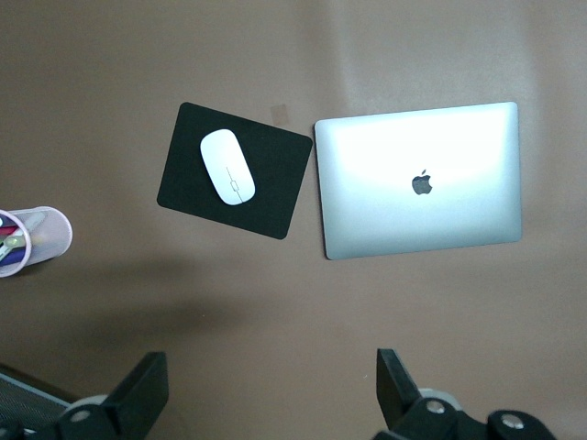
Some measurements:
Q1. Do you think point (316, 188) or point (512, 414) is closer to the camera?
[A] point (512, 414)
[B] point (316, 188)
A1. A

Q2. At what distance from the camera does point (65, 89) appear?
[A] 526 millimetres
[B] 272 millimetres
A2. A

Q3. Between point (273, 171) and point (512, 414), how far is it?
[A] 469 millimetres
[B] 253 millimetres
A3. A

